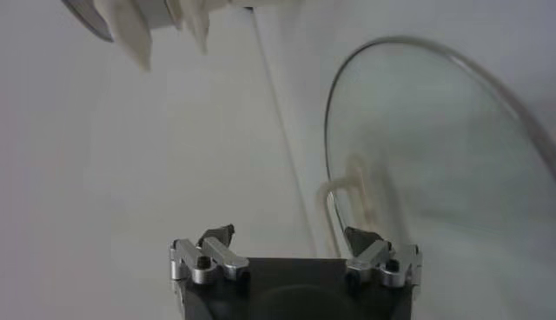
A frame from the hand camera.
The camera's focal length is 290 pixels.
Of the cover at 434,166 and the surface at 35,128, the camera is farther from the surface at 35,128.
In this photo, of the surface at 351,161 and the surface at 25,60, the one closer to the camera is the surface at 351,161.
The surface at 102,179 is at a depth of 55.5 centimeters.
The scene depth at the surface at 28,255 is 53.7 centimeters.
The surface at 102,179 lies at a distance from the cover at 434,166 of about 57.8 centimeters.
The vector from the surface at 351,161 to the surface at 35,128 has a length of 59.2 centimeters.
